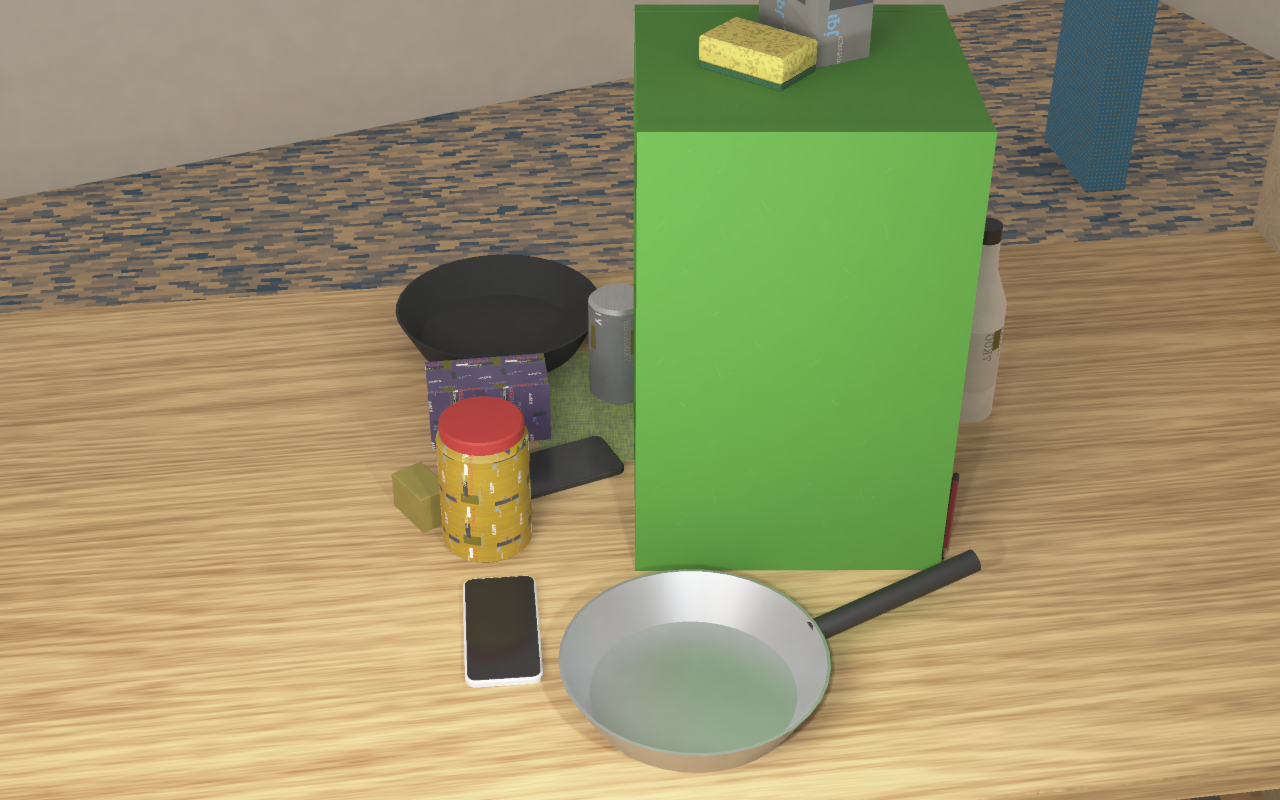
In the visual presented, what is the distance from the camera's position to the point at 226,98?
393.1 centimetres

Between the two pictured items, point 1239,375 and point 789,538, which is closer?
point 789,538

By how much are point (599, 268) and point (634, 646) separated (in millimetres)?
2048

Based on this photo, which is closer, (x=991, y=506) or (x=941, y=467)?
(x=941, y=467)

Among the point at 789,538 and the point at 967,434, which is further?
the point at 967,434

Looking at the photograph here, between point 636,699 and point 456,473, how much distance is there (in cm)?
27.9

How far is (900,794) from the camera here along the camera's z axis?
1.448 m

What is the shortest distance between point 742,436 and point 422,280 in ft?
2.024

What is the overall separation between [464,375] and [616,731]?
49.2cm

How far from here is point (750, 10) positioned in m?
1.649

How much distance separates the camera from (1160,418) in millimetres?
1910

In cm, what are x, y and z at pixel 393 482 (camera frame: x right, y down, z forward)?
(-25.0, 8.4, 175.2)

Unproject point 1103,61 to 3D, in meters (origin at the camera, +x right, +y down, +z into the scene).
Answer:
(0.996, -0.727, 3.708)

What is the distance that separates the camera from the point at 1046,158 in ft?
13.165

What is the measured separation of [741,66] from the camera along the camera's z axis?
1.507m

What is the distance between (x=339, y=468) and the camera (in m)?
1.826

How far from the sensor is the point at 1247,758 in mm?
1484
